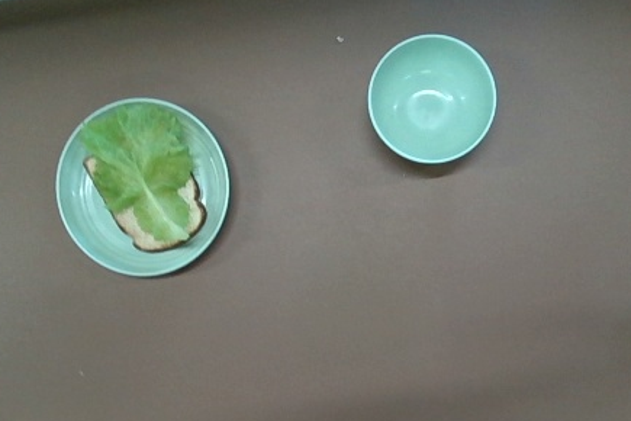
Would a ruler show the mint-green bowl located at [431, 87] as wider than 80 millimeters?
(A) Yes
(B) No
A
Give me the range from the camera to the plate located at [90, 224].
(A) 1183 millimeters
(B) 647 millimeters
B
